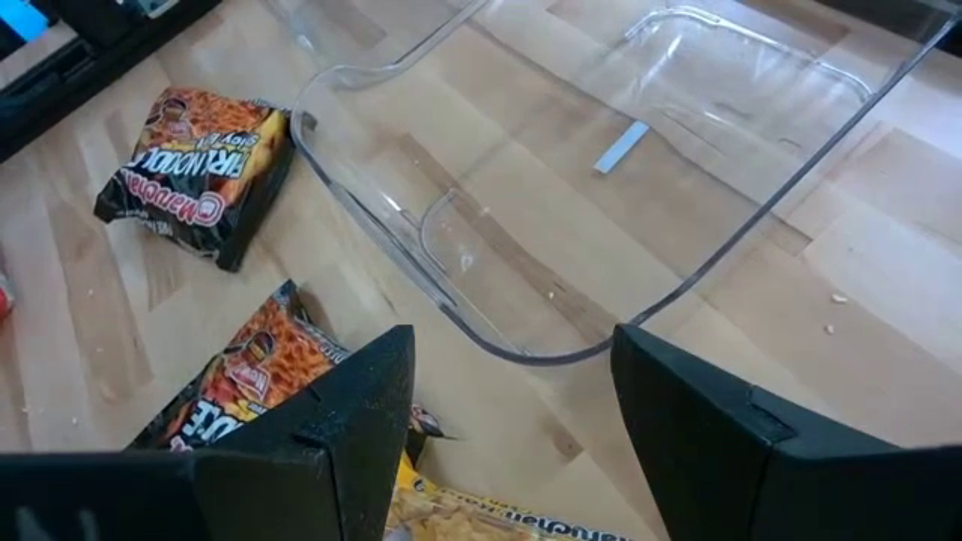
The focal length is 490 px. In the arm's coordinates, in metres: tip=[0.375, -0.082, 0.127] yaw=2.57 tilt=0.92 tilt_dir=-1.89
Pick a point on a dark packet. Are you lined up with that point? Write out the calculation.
Dark packet: pixel (197, 167)
Where the gripper would land if lowered straight down: (591, 451)
Gap right in the picture ~ -0.230 m
Gap up in the picture ~ 0.182 m
Picture right, in the arm's axes = (cos(yaw), sin(yaw)) = (cos(2.57), sin(2.57)) = (-0.841, 0.541)
Picture up, in the arm's axes = (-sin(yaw), cos(yaw)) = (-0.541, -0.841)
Move = gap right * picture right + gap up * picture up = -0.230 * (-0.841, 0.541) + 0.182 * (-0.541, -0.841) = (0.095, -0.277) m
Target = tip + move = (0.375, -0.082) + (0.095, -0.277) = (0.470, -0.359) m
Length of the move = sqrt(0.095**2 + (-0.277)**2) = 0.293 m
Lined up (within 0.02 m)? 0.293 >= 0.02, so no
